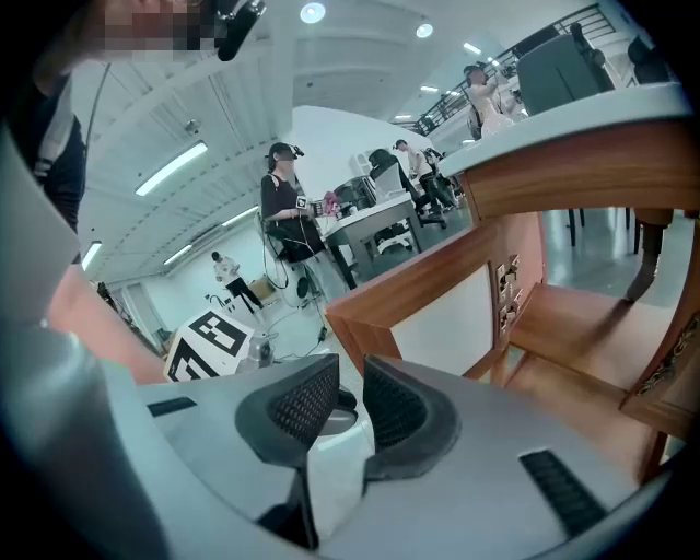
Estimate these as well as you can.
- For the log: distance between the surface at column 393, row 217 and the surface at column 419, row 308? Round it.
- 27 inches
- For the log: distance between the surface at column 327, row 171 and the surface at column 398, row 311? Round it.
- 133 inches
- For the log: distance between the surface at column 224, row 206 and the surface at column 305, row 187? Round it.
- 114 inches
